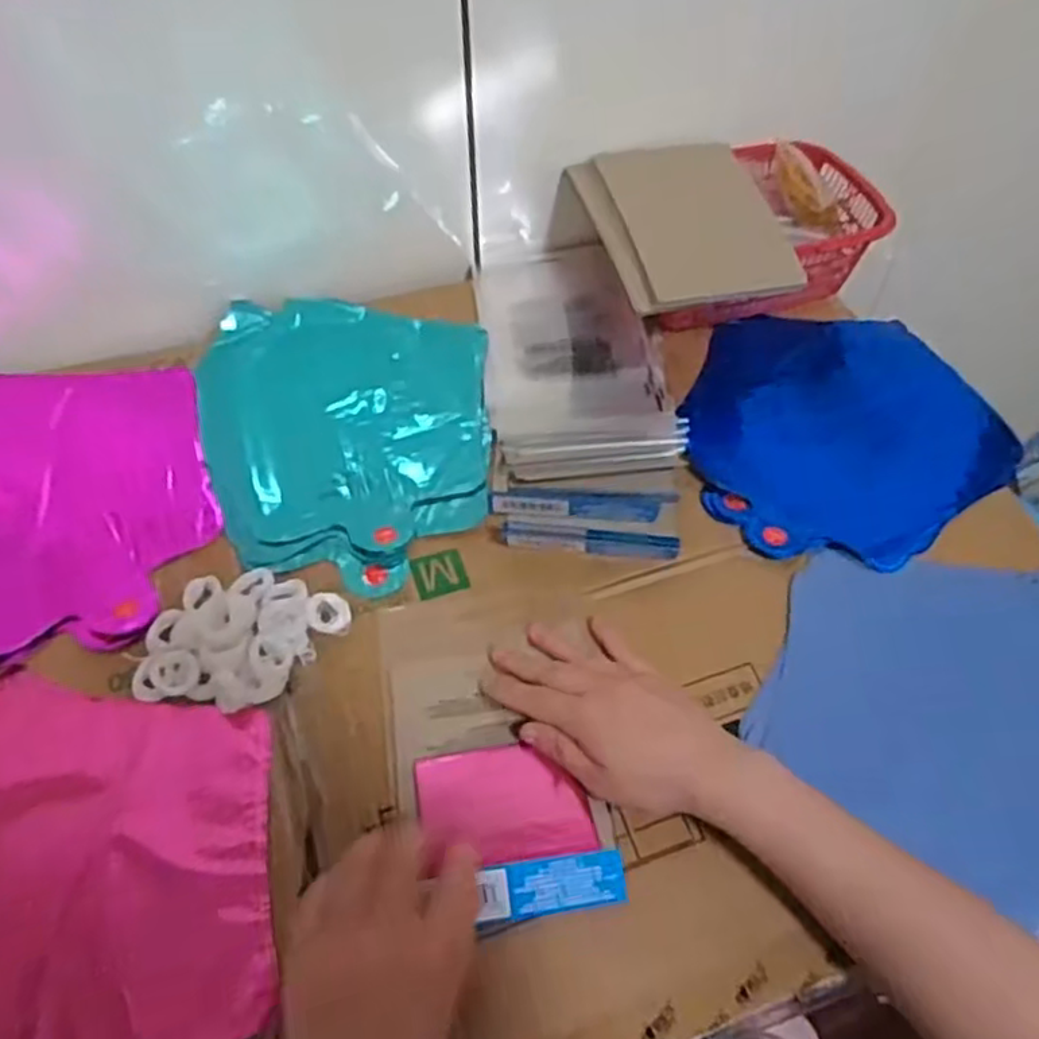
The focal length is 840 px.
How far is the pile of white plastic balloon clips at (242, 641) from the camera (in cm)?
49.1
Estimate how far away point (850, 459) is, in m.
0.613
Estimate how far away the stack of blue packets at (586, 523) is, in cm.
54.8
